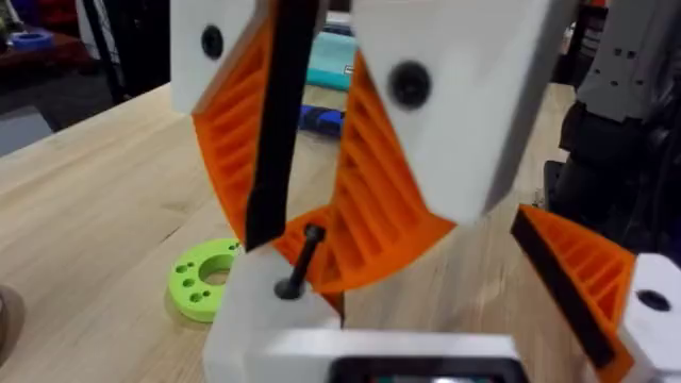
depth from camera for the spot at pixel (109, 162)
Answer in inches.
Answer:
Looks like 20.8 inches.
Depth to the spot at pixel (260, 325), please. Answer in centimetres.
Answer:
It's about 12.1 centimetres away.
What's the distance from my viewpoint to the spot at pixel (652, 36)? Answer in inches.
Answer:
Roughly 12.4 inches.
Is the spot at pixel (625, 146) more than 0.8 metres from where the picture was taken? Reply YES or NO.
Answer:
NO
